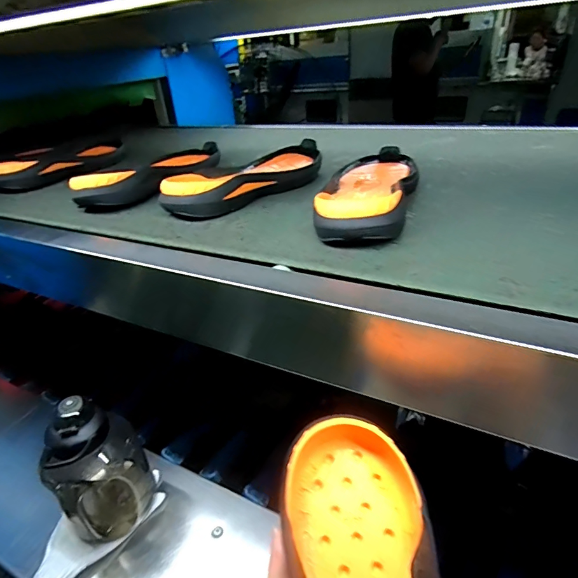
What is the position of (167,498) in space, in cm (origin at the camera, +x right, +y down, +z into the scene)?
(-19.8, 34.0, 65.2)

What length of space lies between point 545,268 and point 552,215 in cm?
13.7

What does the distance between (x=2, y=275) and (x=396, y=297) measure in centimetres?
60.2

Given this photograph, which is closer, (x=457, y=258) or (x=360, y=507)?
(x=360, y=507)

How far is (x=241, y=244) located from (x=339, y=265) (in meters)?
0.13

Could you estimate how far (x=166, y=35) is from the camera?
3.550 feet

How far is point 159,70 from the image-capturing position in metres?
1.16

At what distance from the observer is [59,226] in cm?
58.5

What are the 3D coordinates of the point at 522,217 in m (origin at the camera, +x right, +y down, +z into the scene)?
(0.272, -0.084, 0.469)

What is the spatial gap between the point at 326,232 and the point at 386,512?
0.891 feet

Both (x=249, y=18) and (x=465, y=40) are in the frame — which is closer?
(x=249, y=18)

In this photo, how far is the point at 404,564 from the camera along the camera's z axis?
27.3 centimetres

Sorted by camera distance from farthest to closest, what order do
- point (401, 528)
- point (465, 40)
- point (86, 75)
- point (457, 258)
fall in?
point (465, 40) → point (86, 75) → point (457, 258) → point (401, 528)

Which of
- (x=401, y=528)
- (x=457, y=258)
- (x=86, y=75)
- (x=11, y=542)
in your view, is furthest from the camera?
(x=86, y=75)

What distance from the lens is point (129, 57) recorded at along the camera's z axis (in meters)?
1.04

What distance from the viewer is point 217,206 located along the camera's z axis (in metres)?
0.54

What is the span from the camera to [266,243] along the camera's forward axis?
1.553ft

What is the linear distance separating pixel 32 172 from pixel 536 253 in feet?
2.68

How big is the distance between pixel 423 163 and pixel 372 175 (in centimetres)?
13.1

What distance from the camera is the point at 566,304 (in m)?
0.33

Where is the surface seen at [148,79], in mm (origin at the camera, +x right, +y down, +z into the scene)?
(-401, -599, 1155)

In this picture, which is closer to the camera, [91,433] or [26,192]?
[91,433]

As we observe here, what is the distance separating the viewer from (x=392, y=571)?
27.2 cm
